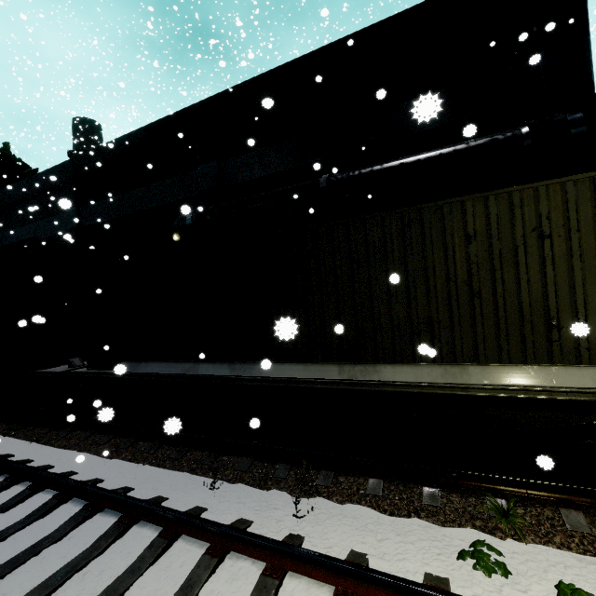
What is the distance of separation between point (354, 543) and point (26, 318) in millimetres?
9761

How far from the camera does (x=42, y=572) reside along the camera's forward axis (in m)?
3.43

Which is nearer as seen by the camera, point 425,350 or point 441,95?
point 425,350

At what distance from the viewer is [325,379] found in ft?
16.3

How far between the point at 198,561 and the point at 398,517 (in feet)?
8.20

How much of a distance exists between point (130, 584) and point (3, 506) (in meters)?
3.20

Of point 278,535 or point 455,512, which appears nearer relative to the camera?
point 278,535

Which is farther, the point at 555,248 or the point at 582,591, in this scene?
the point at 555,248

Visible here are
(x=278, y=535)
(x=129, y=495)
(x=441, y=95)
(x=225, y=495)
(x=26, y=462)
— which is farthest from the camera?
(x=441, y=95)

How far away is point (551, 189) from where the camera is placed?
3863mm

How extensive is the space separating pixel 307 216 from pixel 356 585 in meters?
8.29

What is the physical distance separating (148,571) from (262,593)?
4.54 feet

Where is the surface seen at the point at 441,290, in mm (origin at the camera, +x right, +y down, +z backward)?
(2131, -117, -4414)

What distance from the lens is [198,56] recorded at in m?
13.2

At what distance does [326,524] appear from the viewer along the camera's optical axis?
381 cm

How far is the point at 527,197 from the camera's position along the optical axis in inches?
156

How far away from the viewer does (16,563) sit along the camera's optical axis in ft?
11.6

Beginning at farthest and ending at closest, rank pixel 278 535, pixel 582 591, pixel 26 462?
pixel 26 462
pixel 278 535
pixel 582 591

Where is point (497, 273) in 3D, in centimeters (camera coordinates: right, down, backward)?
(275, -34, -410)

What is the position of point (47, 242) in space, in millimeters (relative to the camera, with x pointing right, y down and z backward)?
(-13923, -3085, -16594)

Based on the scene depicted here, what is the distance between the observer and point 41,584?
322cm

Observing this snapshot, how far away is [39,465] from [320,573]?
615cm

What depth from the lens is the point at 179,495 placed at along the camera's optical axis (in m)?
4.64
